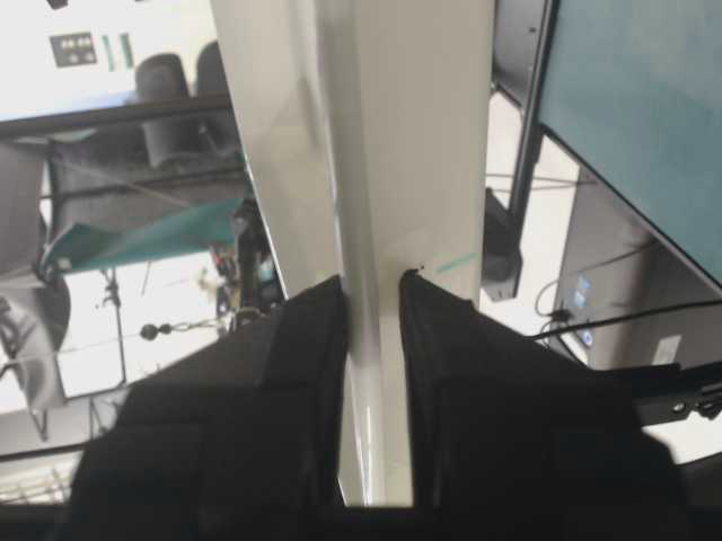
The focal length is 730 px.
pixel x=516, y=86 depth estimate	0.988 m
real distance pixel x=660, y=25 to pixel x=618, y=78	0.083 m
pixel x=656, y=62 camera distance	0.706 m
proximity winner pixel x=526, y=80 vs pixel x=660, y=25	pixel x=660, y=25
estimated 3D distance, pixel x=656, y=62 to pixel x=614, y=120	0.092 m
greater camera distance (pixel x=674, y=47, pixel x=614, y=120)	pixel x=614, y=120
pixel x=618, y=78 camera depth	0.765 m
